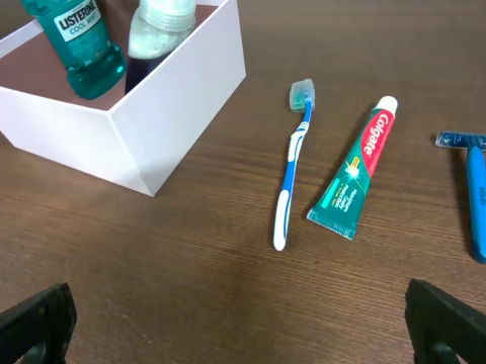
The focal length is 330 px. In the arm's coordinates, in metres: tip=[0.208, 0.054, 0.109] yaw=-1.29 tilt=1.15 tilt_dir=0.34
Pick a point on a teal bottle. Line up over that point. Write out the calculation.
Teal bottle: at (69, 18)
Spot straight below the gripper: below the image
Gap right in the image ≈ -0.171 m
Gap up in the image ≈ 0.302 m
Image right, in the arm's axes = (cos(yaw), sin(yaw)) = (cos(-1.29), sin(-1.29)) = (0.277, -0.961)
Image up, in the arm's axes = (-sin(yaw), cos(yaw)) = (0.961, 0.277)
Move = gap right · image right + gap up · image up = -0.171 · (0.277, -0.961) + 0.302 · (0.961, 0.277) = (0.243, 0.248) m
Target = tip + move = (0.208, 0.054) + (0.243, 0.248) = (0.451, 0.302) m
Length of the move = √(0.243² + 0.248²) = 0.347 m
Lined up before the move (within 0.02 m)? 0.347 ≥ 0.02, so no
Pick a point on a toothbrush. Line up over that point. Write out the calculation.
Toothbrush: at (303, 91)
Spot straight below the gripper: below the image
Gap right in the image ≈ 0.055 m
Gap up in the image ≈ 0.246 m
Image right, in the arm's axes = (cos(yaw), sin(yaw)) = (cos(-1.29), sin(-1.29)) = (0.277, -0.961)
Image up, in the arm's axes = (-sin(yaw), cos(yaw)) = (0.961, 0.277)
Move = gap right · image right + gap up · image up = 0.055 · (0.277, -0.961) + 0.246 · (0.961, 0.277) = (0.252, 0.015) m
Target = tip + move = (0.208, 0.054) + (0.252, 0.015) = (0.460, 0.069) m
Length of the move = √(0.252² + 0.015²) = 0.252 m
Lined up before the move (within 0.02 m)? 0.252 ≥ 0.02, so no
